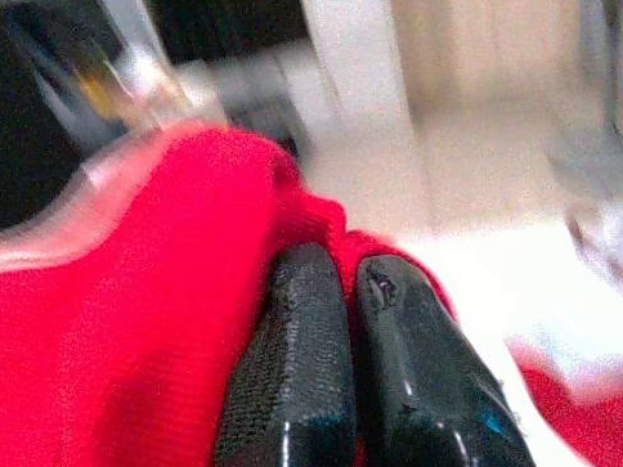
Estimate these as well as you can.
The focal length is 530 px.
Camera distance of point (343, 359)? 64 mm
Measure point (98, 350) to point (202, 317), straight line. 14 mm
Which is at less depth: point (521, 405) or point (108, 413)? point (108, 413)
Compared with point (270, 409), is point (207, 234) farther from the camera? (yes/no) yes
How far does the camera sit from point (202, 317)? 69 mm
